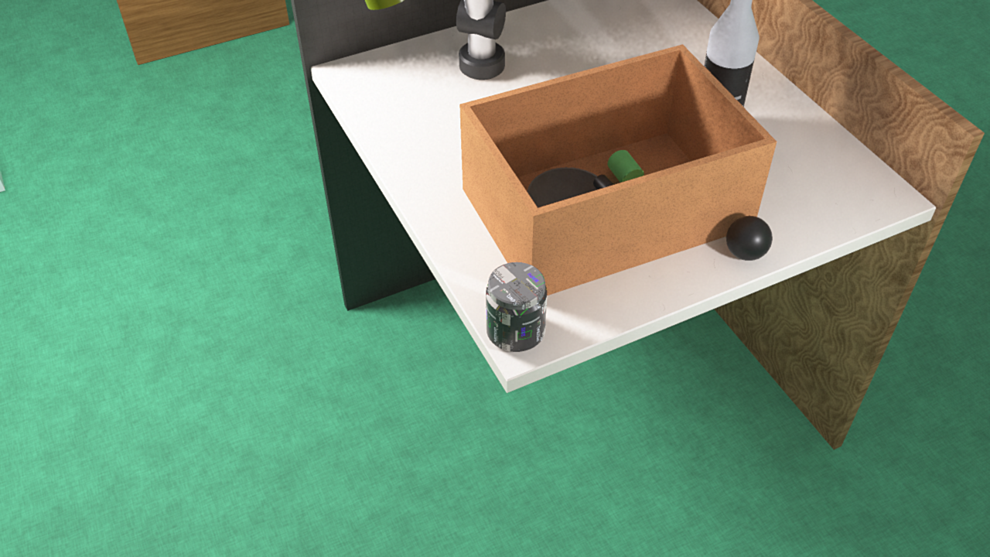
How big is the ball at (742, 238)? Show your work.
Real size ≈ 6.5 cm
Edges: (726, 238), (772, 238)
Apparent size = 772 − 726 = 46 px
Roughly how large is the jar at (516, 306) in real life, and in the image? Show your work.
Real size ≈ 12.2 cm
Edges: (516, 262), (516, 351)
Apparent size = 351 − 262 = 89 px
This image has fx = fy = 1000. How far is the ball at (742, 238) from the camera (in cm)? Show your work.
Distance from the camera = focal length × real size / apparent size = 1000 × 6.5 / 46 = 141.3 cm
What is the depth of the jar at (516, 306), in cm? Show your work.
Distance from the camera = focal length × real size / apparent size = 1000 × 12.2 / 89 = 137.1 cm
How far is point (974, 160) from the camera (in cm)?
267.3
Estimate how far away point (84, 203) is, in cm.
257.2
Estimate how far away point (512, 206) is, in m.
1.384
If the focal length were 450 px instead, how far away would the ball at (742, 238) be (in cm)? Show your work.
Distance from the camera = focal length × real size / apparent size = 450 × 6.5 / 46 = 63.6 cm
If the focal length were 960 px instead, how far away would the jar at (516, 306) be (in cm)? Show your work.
Distance from the camera = focal length × real size / apparent size = 960 × 12.2 / 89 = 131.6 cm
